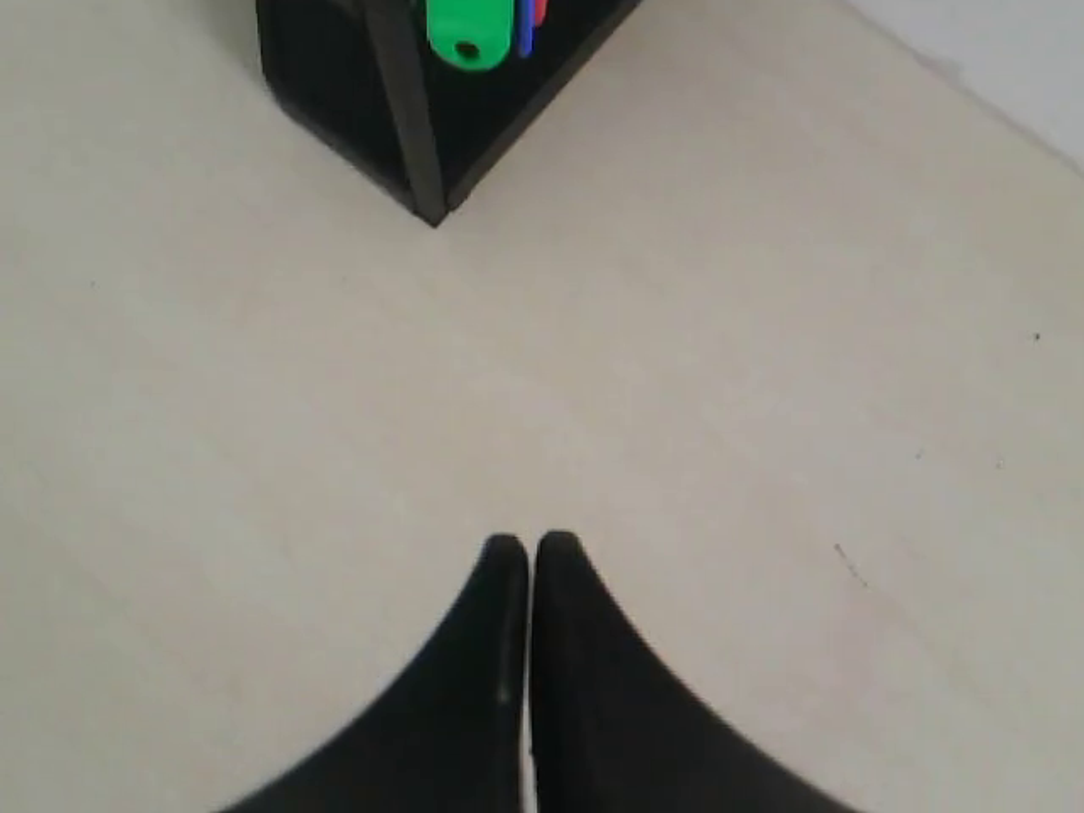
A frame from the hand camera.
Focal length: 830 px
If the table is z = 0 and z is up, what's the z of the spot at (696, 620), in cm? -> 0.0cm.
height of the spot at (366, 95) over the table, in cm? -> 2.6cm.
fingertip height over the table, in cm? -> 25.8cm.
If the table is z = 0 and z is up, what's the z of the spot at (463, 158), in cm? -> 2.5cm.
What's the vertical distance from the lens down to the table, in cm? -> 38.2cm.
